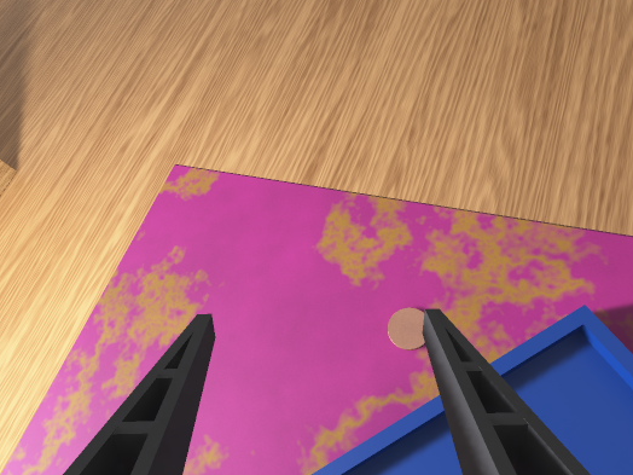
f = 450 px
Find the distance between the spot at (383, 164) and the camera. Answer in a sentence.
The distance from the camera to the spot at (383, 164) is 1.29 m.
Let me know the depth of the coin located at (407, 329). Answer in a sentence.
From the viewpoint of this photo, the coin located at (407, 329) is 0.22 m away.
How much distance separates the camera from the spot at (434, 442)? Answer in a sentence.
Relative to the camera, the spot at (434, 442) sits at a depth of 0.19 m.
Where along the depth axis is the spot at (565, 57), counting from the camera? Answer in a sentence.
The z-distance from the camera to the spot at (565, 57) is 1.28 m.
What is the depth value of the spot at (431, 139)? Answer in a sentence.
From the look of it, the spot at (431, 139) is 1.28 m from the camera.
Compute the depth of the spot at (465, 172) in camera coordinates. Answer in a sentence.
From the look of it, the spot at (465, 172) is 1.20 m from the camera.
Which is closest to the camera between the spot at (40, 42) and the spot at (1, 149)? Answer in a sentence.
Measured from the camera, the closer of the spot at (40, 42) and the spot at (1, 149) is the spot at (1, 149).
